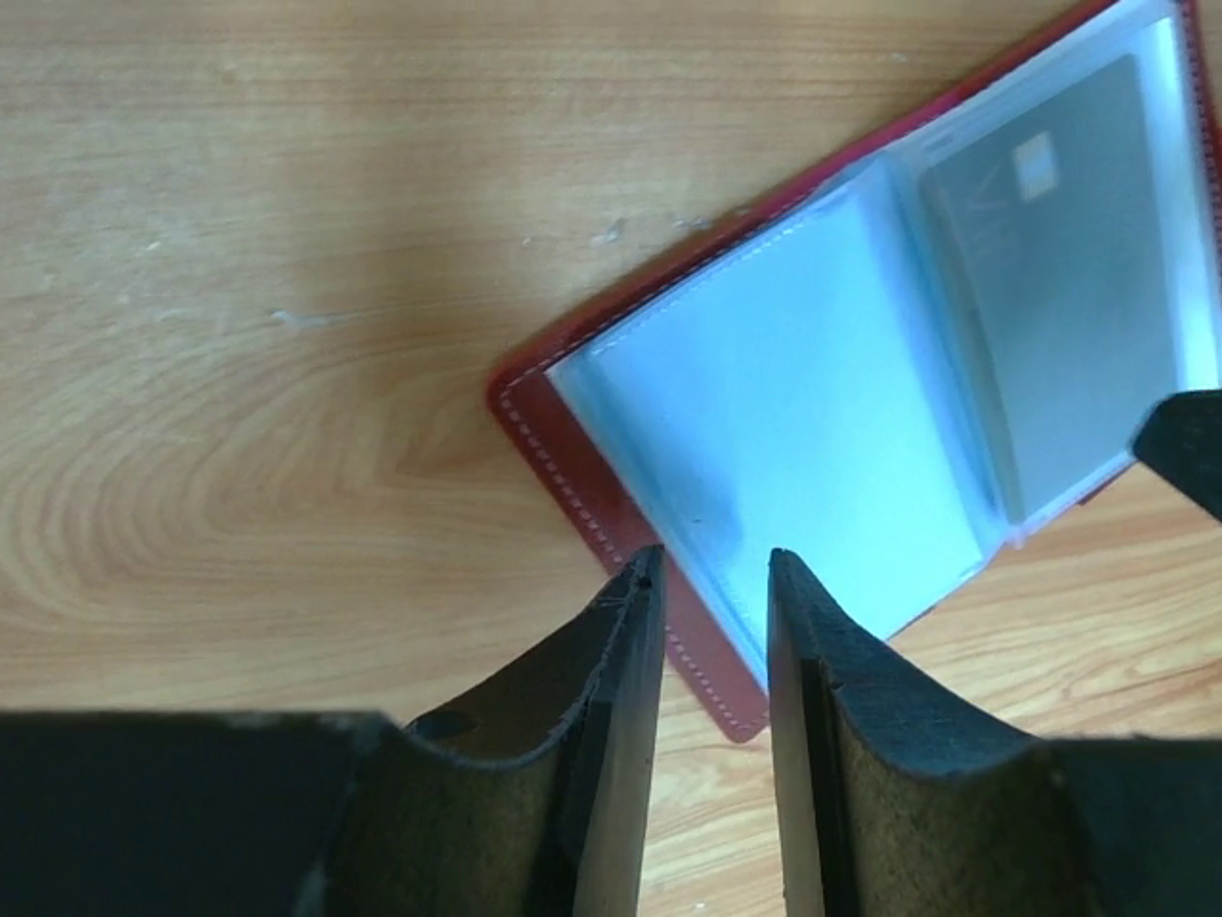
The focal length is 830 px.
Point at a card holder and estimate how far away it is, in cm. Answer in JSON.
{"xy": [860, 386], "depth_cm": 16.1}
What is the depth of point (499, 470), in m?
0.149
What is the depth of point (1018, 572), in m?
0.211
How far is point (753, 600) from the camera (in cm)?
17.1
